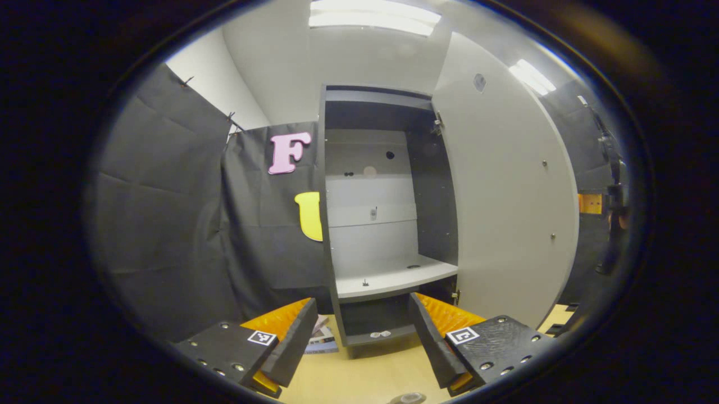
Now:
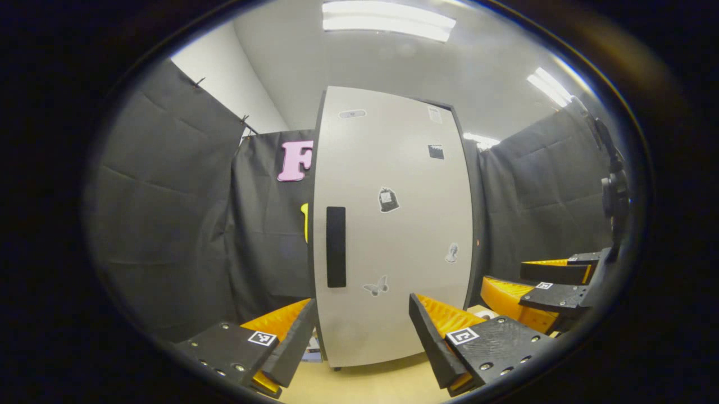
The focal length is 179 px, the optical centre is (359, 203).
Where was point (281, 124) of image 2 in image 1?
[264, 119]
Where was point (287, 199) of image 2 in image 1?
[280, 191]
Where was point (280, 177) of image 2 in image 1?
[271, 170]
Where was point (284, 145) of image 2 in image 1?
[273, 138]
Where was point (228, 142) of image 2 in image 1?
[216, 140]
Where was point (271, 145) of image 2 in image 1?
[259, 140]
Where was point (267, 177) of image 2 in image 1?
[257, 171]
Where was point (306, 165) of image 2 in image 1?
[297, 157]
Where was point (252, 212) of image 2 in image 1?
[246, 207]
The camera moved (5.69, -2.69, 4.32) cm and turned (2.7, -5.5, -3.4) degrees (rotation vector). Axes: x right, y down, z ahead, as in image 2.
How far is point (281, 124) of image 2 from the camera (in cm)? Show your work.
In image 1: (264, 119)
Lens distortion: too large to triangulate
Depth by eye ≈ 273.7 cm
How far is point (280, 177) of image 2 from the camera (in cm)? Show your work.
In image 1: (271, 170)
Lens distortion: too large to triangulate
Depth by eye ≈ 106.9 cm
